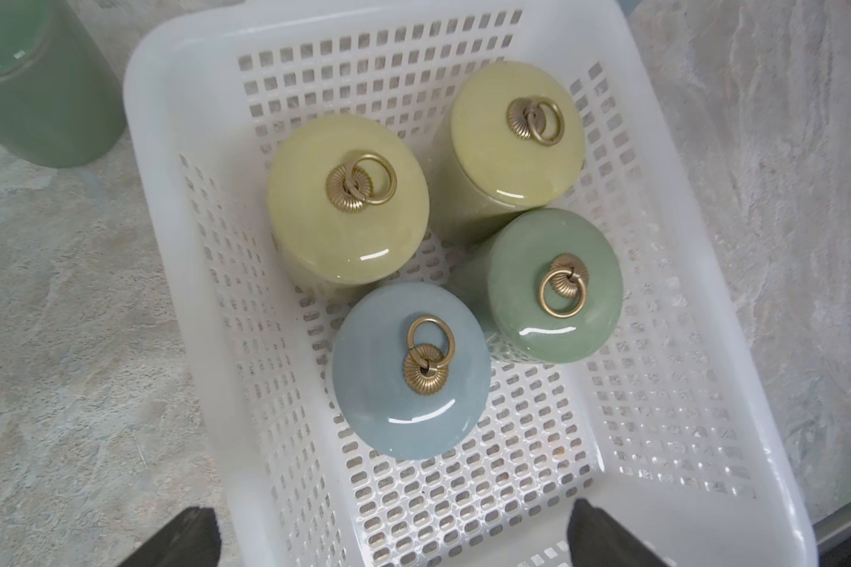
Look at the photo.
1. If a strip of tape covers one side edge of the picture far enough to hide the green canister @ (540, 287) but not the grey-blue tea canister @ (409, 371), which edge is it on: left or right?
right
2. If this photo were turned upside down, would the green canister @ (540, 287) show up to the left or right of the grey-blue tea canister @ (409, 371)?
left
